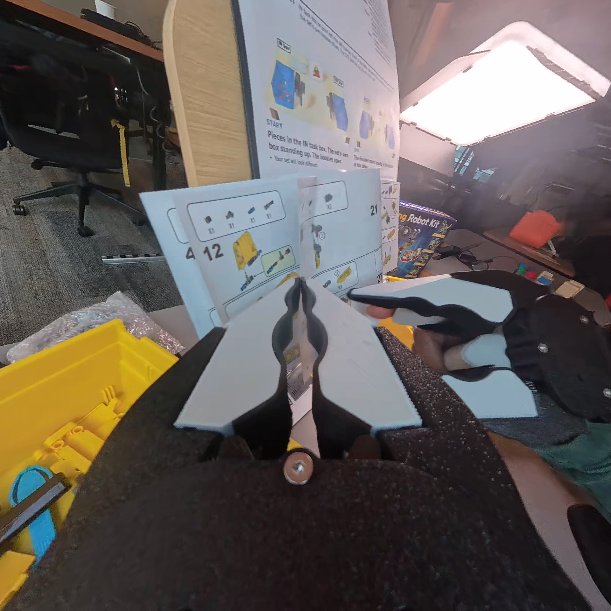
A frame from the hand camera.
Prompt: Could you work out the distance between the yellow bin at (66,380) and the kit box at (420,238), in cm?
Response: Around 70.8 cm.

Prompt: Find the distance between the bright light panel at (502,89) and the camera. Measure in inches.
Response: Approximately 16.4 in.

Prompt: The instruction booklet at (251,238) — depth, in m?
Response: It's about 0.161 m away.

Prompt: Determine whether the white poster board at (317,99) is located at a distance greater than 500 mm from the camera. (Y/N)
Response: N

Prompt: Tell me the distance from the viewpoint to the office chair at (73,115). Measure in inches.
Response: Around 58.3 in.

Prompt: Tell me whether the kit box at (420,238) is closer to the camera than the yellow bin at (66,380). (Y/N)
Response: N

